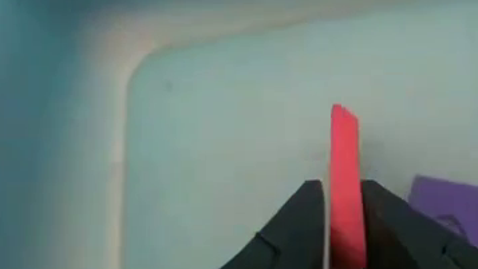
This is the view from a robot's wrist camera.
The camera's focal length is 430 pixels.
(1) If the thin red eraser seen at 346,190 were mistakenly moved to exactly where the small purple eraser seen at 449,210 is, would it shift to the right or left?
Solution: right
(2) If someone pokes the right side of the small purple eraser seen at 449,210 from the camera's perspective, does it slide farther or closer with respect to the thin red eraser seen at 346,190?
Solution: closer
